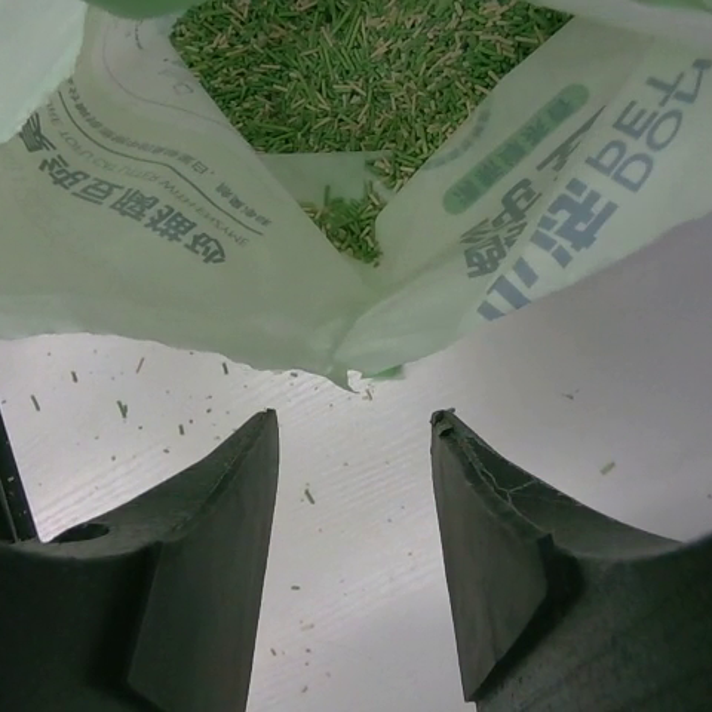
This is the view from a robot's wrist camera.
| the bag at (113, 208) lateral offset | 7 centimeters to the left |
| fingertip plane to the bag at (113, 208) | 6 centimeters |
